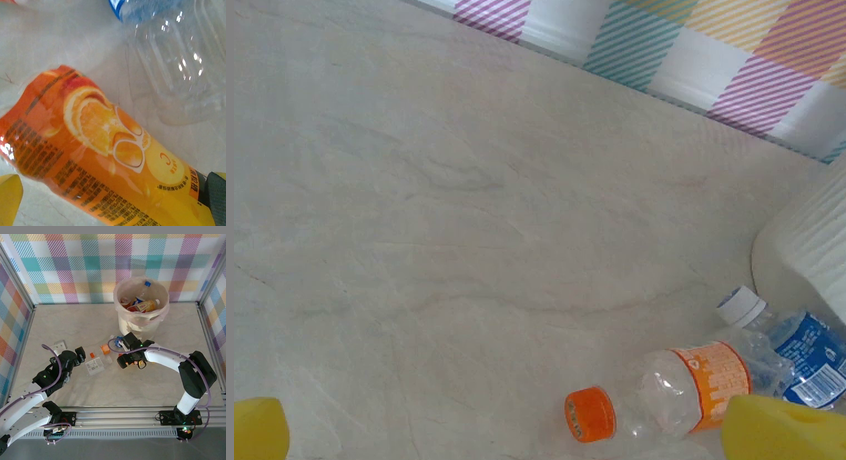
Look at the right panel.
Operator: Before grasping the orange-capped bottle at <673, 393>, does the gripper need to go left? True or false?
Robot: false
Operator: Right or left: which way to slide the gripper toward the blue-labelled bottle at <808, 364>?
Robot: right
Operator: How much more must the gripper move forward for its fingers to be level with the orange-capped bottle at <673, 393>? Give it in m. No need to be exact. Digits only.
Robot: 0.13
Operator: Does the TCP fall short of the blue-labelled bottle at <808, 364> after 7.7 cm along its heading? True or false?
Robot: true
